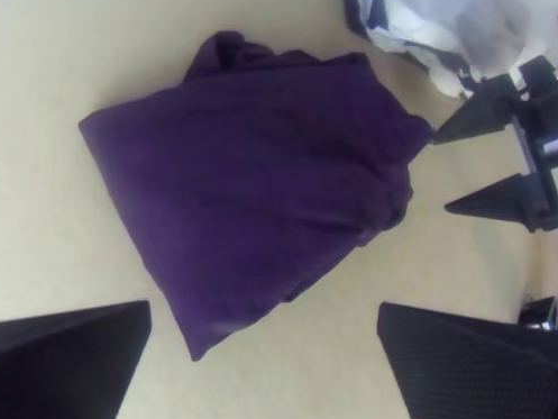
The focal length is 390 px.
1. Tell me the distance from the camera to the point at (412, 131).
34.2 cm.
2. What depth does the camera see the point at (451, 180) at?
48.8 cm.
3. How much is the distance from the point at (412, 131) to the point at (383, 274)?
14.0 cm.
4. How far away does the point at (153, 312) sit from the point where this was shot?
24.9 cm.
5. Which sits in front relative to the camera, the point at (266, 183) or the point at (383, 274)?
The point at (266, 183).
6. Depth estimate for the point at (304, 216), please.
27.0 cm.
